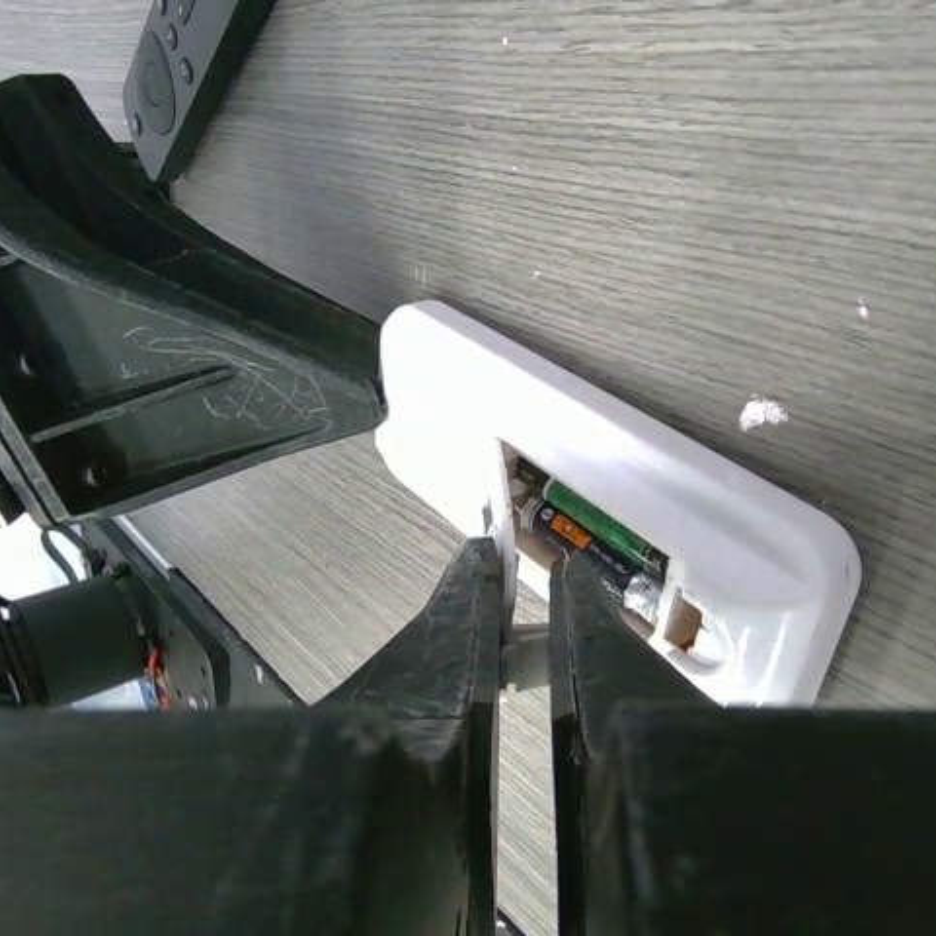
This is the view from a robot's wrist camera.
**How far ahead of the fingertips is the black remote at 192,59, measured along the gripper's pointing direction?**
around 18.3 cm

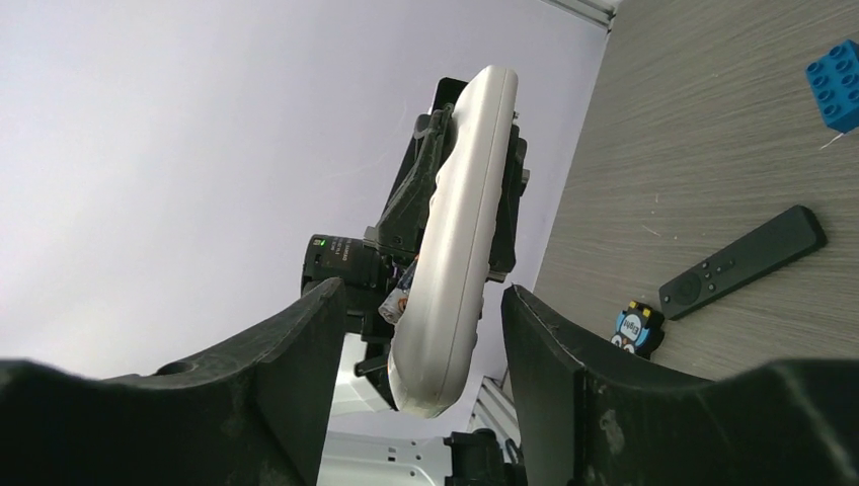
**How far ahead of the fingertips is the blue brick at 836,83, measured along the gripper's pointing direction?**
around 22.3 cm

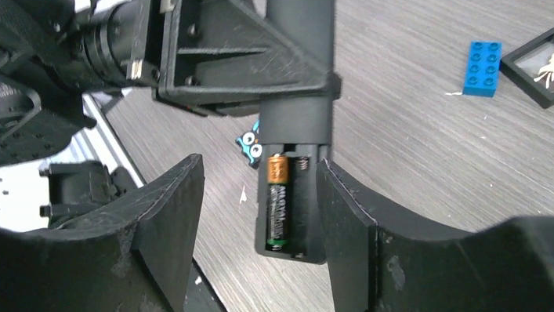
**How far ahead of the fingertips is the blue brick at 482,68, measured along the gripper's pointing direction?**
around 21.6 cm

